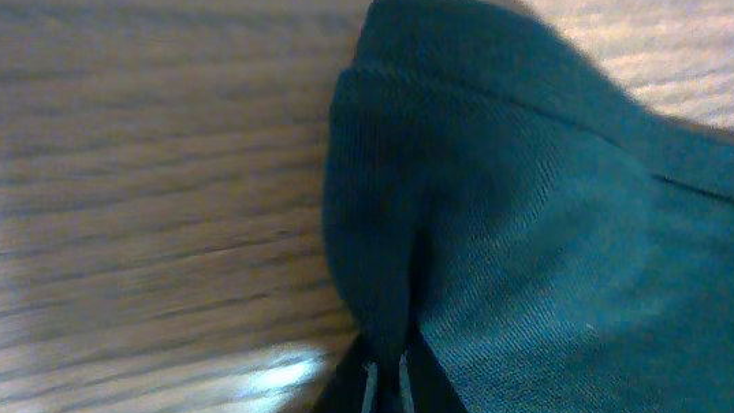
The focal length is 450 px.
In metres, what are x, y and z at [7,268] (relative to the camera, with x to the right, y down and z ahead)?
(-0.070, 0.012, 0.088)

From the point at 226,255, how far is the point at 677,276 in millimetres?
122

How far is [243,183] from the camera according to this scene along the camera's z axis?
3.71 inches

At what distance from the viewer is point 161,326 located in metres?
0.096

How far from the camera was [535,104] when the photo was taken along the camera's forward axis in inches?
4.03

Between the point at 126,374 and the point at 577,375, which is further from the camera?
the point at 577,375

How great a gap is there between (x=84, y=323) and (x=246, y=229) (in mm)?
38

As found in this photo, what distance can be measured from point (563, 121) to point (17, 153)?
0.379ft

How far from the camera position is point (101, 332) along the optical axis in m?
0.094

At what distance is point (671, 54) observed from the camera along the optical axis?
110mm

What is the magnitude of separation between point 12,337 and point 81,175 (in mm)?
35

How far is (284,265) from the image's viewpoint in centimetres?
9.9

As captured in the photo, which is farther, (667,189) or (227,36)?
(667,189)

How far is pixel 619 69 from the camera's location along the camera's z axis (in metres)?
0.108

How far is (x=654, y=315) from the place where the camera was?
0.123m

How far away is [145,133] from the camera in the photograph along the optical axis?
3.50 inches

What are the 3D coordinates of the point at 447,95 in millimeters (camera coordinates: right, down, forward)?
(18, -25, 98)

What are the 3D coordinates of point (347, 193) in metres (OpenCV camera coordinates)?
(-0.004, -0.003, 0.098)

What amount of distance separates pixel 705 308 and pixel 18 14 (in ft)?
0.594

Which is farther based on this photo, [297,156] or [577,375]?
[577,375]

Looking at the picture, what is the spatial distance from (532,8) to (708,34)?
0.053 metres
